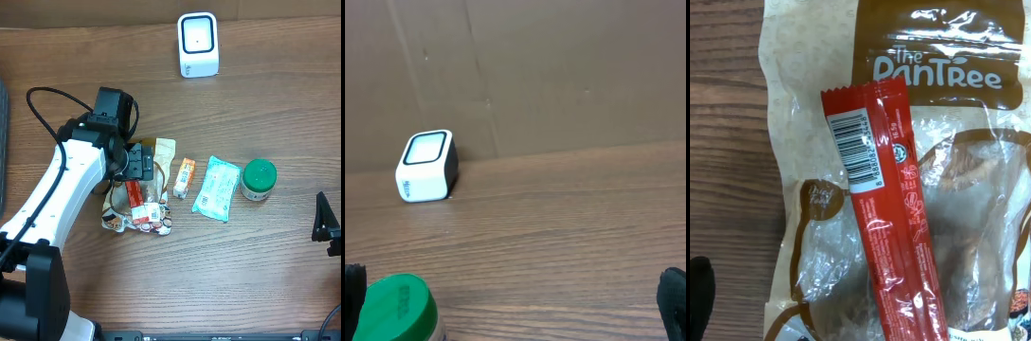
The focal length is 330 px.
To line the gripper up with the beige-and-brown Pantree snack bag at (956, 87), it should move 3.4 cm right and 3.9 cm up.
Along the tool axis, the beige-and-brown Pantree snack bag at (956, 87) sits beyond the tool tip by 6.2 cm.
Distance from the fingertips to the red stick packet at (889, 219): 4.3 cm.
